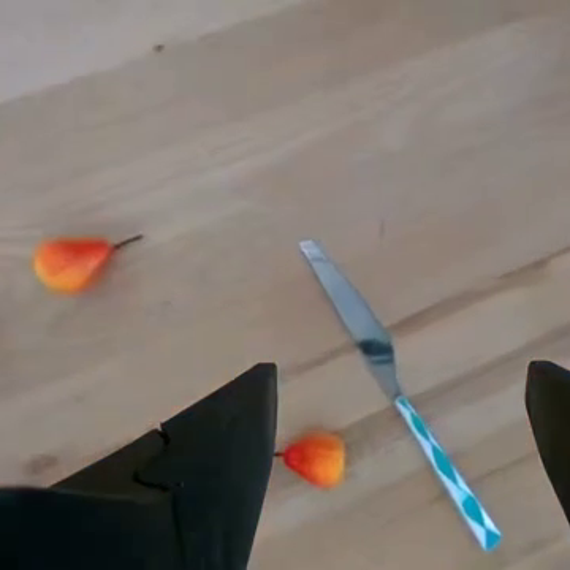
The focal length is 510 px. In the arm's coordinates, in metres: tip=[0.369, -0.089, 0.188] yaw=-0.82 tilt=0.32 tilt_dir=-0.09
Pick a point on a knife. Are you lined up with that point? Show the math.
Knife: at (395, 395)
Going straight down, the gripper lands at: (292, 281)
Error right in the image ≈ 0.059 m
Error up in the image ≈ -0.070 m
Image right, in the arm's axes = (cos(yaw), sin(yaw)) = (cos(-0.82), sin(-0.82)) = (0.682, -0.731)
Image up, in the arm's axes = (-sin(yaw), cos(yaw)) = (0.731, 0.682)
Move = error right × image right + error up × image up = 0.059 × (0.682, -0.731) + (-0.070) × (0.731, 0.682) = (-0.011, -0.091) m
New position = tip + move = (0.369, -0.089) + (-0.011, -0.091) = (0.358, -0.180) m
Distance to move = √((-0.011)² + (-0.091)²) = 0.092 m
Lined up (within 0.02 m)? 0.092 ≥ 0.02, so no
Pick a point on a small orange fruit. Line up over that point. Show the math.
Small orange fruit: at (314, 459)
Going straight down, the gripper lands at: (292, 281)
Error right in the image ≈ 0.008 m
Error up in the image ≈ -0.099 m
Image right, in the arm's axes = (cos(yaw), sin(yaw)) = (cos(-0.82), sin(-0.82)) = (0.682, -0.731)
Image up, in the arm's axes = (-sin(yaw), cos(yaw)) = (0.731, 0.682)
Move = error right × image right + error up × image up = 0.008 × (0.682, -0.731) + (-0.099) × (0.731, 0.682) = (-0.067, -0.073) m
New position = tip + move = (0.369, -0.089) + (-0.067, -0.073) = (0.302, -0.162) m
Distance to move = √((-0.067)² + (-0.073)²) = 0.099 m
Lined up before the move (within 0.02 m)? 0.099 ≥ 0.02, so no
